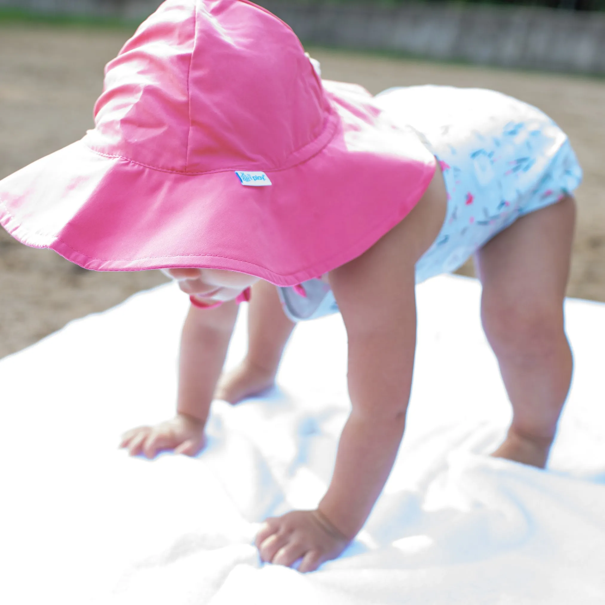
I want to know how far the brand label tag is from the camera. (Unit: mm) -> 726 mm.
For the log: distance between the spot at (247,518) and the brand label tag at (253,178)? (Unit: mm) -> 287 mm.
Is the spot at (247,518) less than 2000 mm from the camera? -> Yes.
